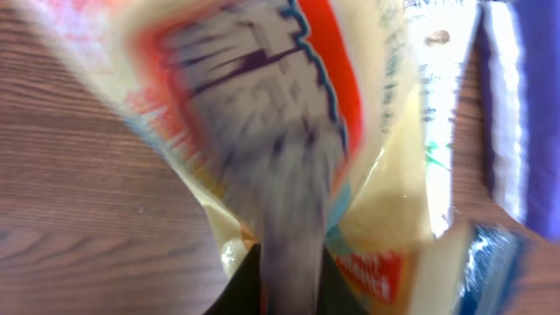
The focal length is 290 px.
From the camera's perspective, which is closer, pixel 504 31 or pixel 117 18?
pixel 504 31

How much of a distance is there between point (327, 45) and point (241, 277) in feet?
0.463

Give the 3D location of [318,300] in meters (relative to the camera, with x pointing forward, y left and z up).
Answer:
(0.061, -0.008, -0.030)

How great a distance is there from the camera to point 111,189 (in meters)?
0.197

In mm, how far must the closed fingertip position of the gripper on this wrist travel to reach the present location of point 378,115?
122

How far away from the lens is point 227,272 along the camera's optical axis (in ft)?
0.716

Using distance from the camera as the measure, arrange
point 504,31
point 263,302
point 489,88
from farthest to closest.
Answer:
point 489,88, point 504,31, point 263,302

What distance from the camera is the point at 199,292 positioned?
22.8cm

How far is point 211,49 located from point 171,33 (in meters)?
0.025

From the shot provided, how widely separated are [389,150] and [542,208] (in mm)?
82

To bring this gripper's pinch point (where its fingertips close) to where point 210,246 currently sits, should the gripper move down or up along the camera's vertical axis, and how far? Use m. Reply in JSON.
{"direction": "down", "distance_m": 0.032}

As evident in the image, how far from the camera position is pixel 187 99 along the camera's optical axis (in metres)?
0.176

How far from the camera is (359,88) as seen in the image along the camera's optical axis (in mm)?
176

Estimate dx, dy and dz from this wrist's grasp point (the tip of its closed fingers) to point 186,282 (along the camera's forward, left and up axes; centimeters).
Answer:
(12.9, 7.4, -6.5)

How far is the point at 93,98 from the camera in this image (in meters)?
0.176

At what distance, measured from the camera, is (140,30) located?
16.5 cm

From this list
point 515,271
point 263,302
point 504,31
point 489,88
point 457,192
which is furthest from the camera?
point 515,271

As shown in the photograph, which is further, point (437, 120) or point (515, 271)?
point (515, 271)

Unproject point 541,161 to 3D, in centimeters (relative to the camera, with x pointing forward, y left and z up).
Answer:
(13.9, -12.9, -0.2)

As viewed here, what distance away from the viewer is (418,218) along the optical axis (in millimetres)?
202

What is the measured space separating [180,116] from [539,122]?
192 mm

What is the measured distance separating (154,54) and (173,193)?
0.092 metres

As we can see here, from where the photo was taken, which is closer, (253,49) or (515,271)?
(253,49)

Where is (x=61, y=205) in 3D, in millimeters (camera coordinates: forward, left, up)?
(202, 157, -34)

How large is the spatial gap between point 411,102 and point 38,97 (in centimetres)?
23.2

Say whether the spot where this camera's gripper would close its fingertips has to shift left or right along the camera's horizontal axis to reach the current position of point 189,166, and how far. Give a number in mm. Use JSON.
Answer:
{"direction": "left", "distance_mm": 59}

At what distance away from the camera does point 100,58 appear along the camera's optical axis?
16.8cm
